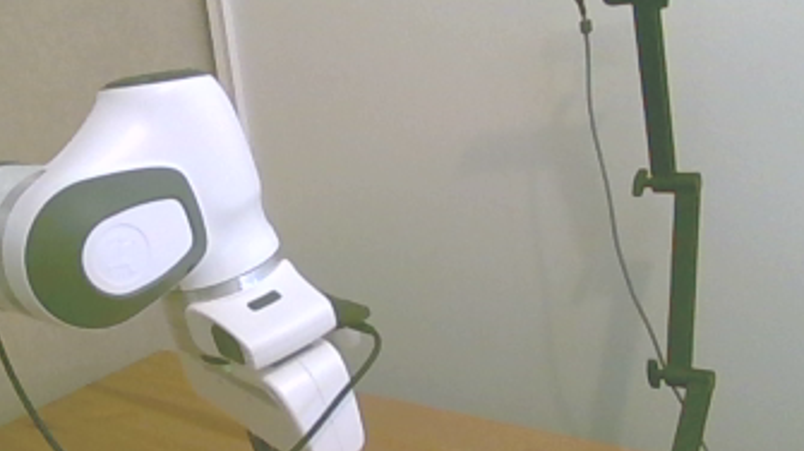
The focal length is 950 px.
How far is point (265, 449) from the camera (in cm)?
67.2
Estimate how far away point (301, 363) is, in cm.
57.0
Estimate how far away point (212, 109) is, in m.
0.570
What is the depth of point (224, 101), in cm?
58.1
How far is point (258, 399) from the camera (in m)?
0.619
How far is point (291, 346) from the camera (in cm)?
56.4
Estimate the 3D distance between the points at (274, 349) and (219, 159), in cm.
11.9
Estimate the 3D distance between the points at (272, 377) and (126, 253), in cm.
11.6
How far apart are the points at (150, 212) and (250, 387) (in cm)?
15.9
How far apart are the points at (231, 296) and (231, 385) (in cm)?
9.1
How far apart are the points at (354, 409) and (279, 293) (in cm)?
8.4
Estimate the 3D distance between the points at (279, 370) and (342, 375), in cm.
3.9
